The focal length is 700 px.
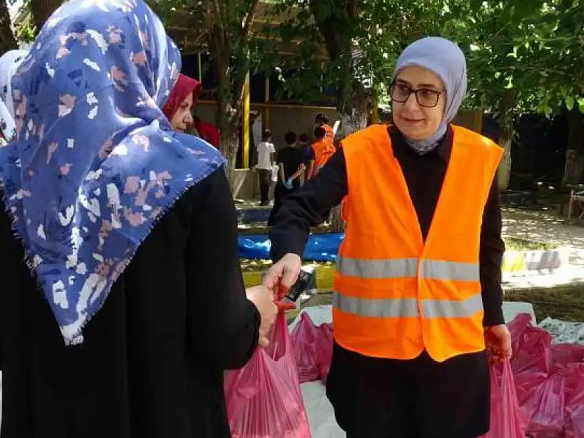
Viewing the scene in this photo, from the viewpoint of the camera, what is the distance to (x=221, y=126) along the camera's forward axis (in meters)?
8.49

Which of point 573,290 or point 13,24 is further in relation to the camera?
point 13,24

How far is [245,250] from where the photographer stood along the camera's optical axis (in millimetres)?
8021

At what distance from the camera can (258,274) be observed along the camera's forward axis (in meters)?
6.46

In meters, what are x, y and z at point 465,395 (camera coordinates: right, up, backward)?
(0.51, -0.52, -2.07)

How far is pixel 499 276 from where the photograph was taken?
2.22m

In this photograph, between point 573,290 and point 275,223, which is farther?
point 573,290

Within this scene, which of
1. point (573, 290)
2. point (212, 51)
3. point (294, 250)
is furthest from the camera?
point (212, 51)

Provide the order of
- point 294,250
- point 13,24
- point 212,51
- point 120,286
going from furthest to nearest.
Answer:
point 13,24 → point 212,51 → point 294,250 → point 120,286

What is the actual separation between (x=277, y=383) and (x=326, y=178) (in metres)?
0.65

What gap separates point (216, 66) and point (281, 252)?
263 inches

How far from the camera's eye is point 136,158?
1129mm

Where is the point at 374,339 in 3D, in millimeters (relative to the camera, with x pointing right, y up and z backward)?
(240, -352, -2046)

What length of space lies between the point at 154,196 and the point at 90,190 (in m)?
0.10

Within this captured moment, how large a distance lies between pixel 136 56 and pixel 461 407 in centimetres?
142

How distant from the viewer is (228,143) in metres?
8.57

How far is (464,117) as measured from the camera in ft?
60.9

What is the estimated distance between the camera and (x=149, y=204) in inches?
44.1

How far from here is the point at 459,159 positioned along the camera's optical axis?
6.77 ft

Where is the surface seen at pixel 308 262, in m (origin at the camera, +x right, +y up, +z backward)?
(0.19, -0.48, -7.77)

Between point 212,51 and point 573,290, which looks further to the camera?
point 212,51

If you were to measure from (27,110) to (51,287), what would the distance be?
11.9 inches

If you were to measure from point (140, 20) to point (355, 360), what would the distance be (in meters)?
1.26
